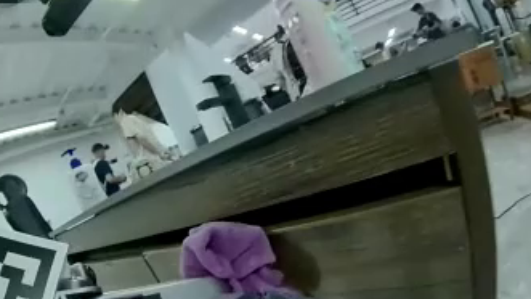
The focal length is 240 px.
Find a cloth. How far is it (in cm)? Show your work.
Position in the image: (228, 253)
Opposite edges: (180, 258), (276, 258)
Span in pixels = 276 - 180 = 96 px
True span ≈ 7.9 cm
Distance from the camera = focal length · true span / span in pixels = 240 · 7.9 / 96 = 19.8 cm
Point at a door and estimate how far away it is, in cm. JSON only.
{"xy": [390, 246], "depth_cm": 16.8}
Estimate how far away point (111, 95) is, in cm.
426.9
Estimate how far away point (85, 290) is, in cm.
13.3
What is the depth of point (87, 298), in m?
0.131
